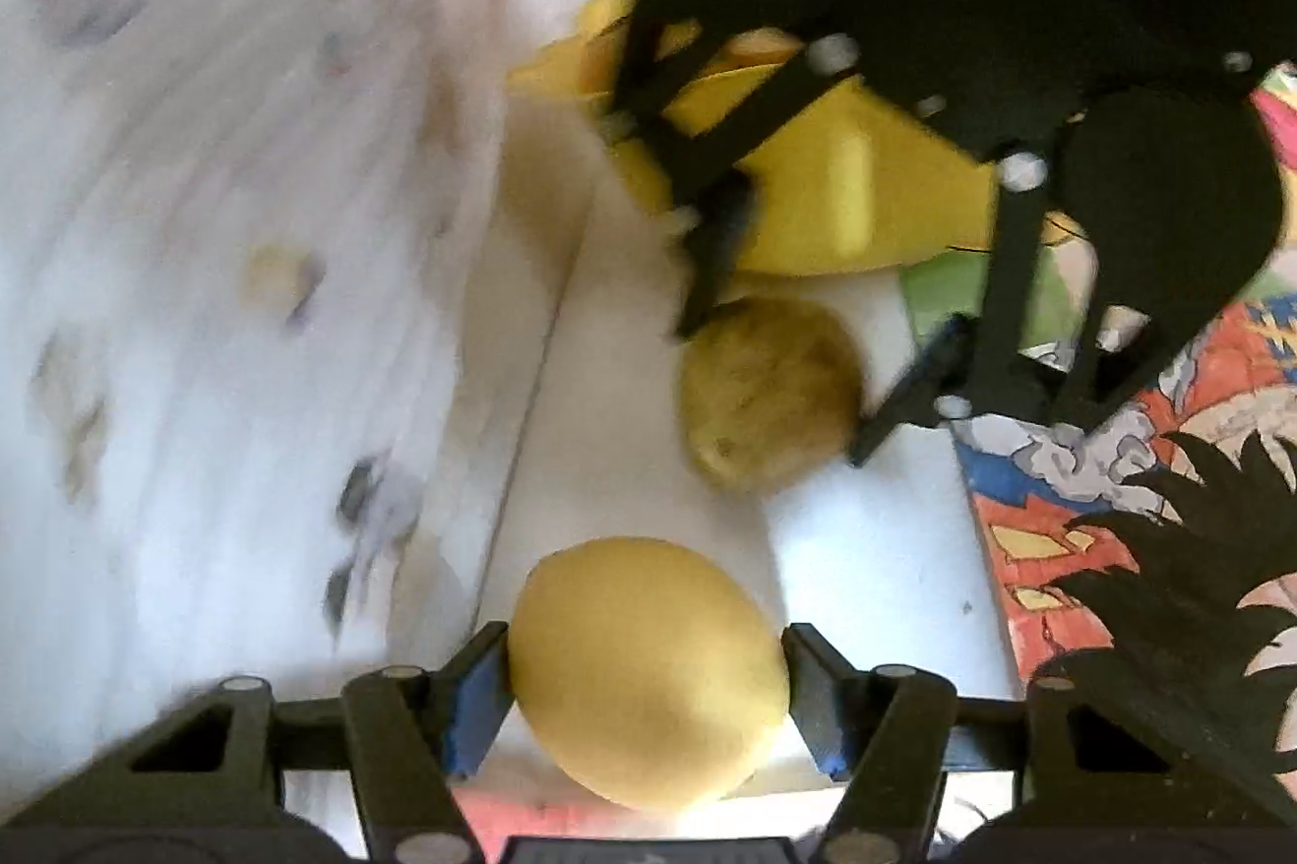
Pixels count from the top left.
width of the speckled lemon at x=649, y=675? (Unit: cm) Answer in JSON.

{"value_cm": 5.0}

